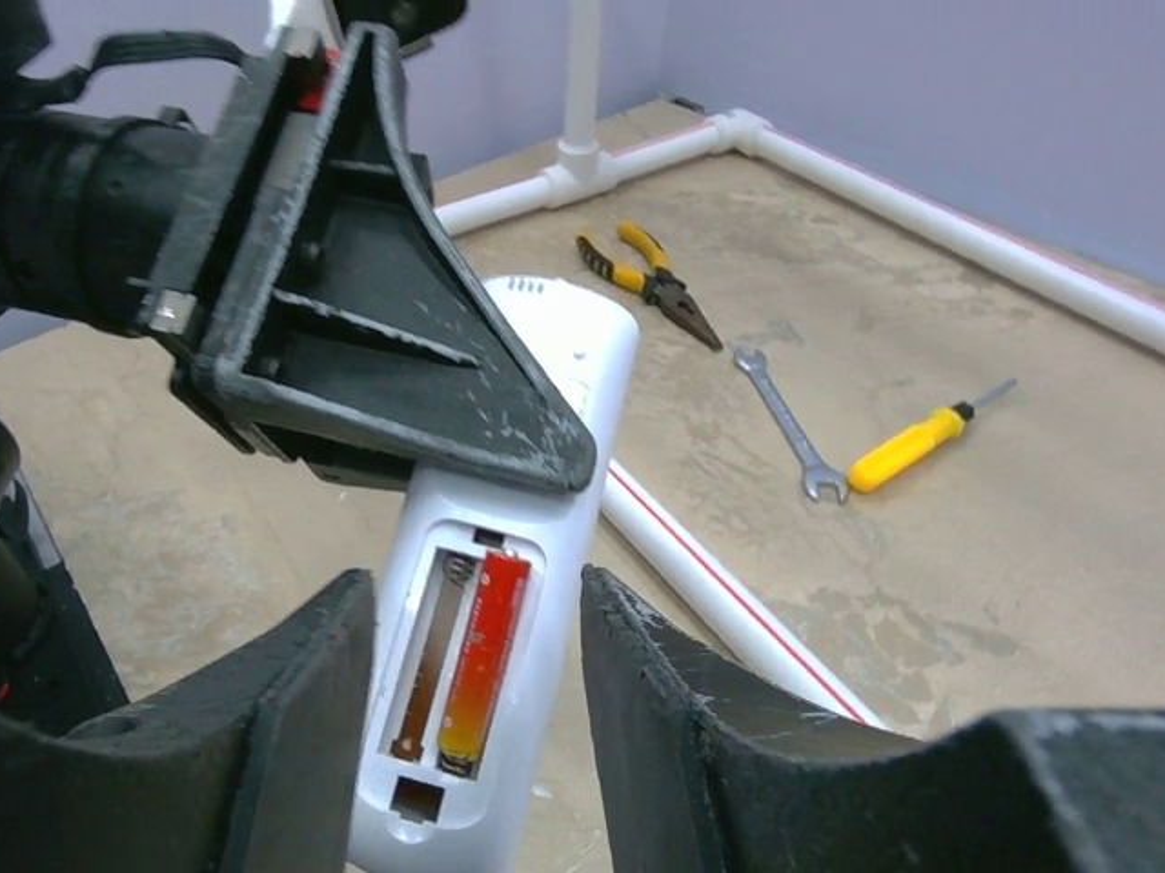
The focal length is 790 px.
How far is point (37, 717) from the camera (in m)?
0.352
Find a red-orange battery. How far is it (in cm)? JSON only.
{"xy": [506, 568], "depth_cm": 17.1}
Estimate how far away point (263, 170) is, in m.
0.187
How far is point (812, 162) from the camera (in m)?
0.677
